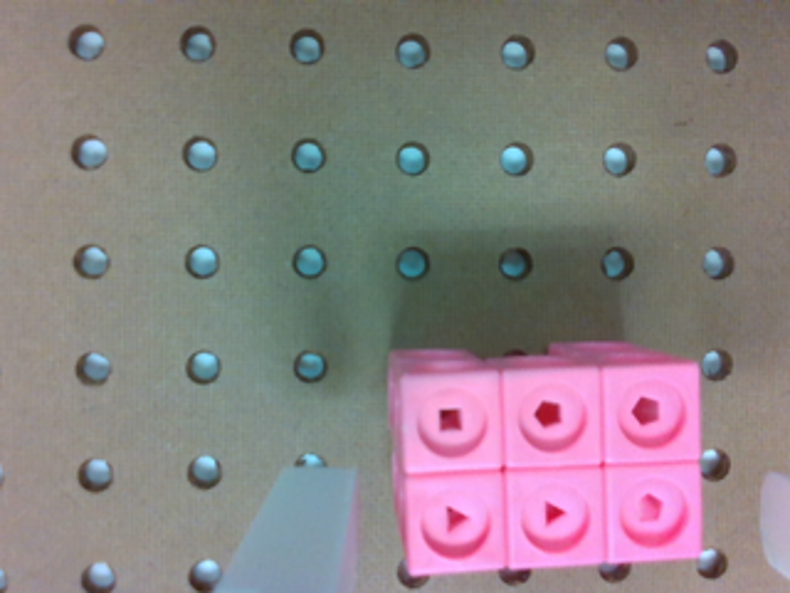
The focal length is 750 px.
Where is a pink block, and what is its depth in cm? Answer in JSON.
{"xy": [655, 500], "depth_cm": 15.5}
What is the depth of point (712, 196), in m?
0.19
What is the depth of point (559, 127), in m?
0.18
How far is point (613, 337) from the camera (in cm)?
18.9
